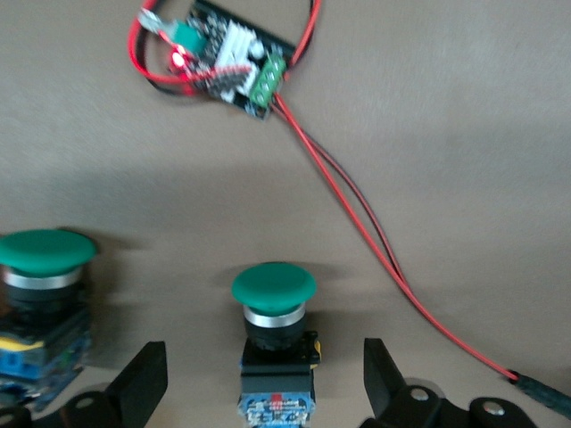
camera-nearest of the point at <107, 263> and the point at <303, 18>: the point at <303, 18>
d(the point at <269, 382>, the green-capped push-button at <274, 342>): 1.9 cm
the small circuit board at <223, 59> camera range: 14.7 cm
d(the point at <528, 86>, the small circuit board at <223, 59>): 13.7 cm
